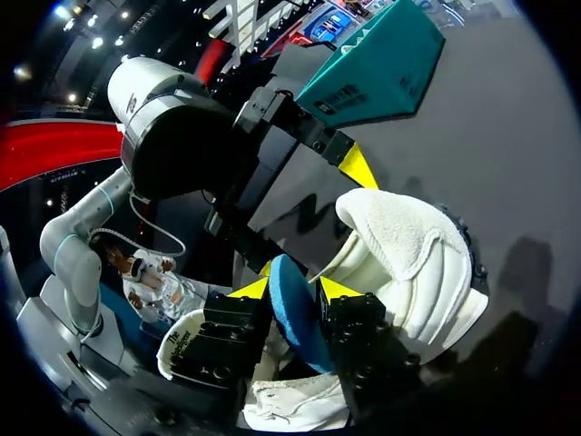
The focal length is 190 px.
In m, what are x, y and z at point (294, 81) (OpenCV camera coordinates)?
(0.000, -0.526, 0.666)

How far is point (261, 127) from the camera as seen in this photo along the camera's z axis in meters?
0.124

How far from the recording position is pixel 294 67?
0.583 meters

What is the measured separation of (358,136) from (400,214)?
364 mm

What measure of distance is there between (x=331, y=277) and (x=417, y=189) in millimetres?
147

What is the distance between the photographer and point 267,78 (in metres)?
2.133

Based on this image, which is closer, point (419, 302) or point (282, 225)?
point (419, 302)

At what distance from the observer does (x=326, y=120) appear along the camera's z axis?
0.526m

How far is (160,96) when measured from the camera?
8.3 centimetres

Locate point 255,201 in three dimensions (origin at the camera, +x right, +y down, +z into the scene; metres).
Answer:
(-0.516, -0.111, 2.515)

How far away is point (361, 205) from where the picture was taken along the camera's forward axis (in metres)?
0.073

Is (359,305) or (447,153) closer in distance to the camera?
(359,305)

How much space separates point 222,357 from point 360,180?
0.384 ft

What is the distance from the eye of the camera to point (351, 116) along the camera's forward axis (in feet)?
1.325

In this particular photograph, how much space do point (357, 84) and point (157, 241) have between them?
324.4 centimetres

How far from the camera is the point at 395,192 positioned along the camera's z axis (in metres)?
0.218

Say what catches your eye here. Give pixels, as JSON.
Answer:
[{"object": "blue-edged insole", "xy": [296, 318]}]

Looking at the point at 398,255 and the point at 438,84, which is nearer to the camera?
the point at 398,255
